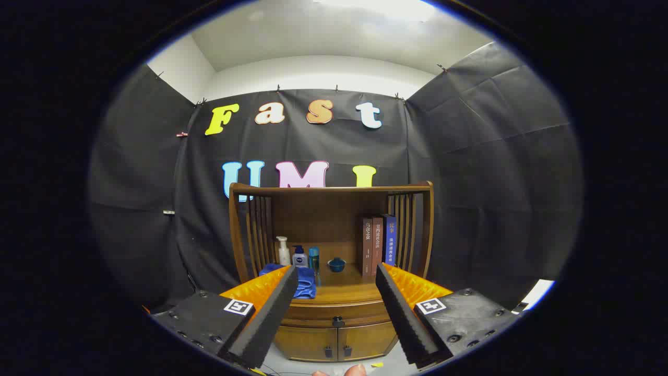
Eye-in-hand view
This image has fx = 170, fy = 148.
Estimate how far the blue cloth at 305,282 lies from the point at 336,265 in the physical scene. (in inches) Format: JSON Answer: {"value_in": 7.9}
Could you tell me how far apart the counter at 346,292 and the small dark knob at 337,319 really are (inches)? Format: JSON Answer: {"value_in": 4.5}
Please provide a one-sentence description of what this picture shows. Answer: A two-jawed gripper faces a wooden cabinet holding bottles, a blue cloth and upright books, with colourful letters mounted on black fabric behind it.
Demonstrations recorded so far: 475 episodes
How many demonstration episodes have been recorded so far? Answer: A total of 475 episodes have been recorded so far.
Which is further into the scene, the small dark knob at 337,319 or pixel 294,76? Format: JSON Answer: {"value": "pixel 294,76"}
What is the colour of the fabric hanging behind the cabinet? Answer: The fabric is black.
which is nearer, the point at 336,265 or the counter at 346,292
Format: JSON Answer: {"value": "counter"}
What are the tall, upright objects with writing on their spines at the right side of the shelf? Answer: They are books.
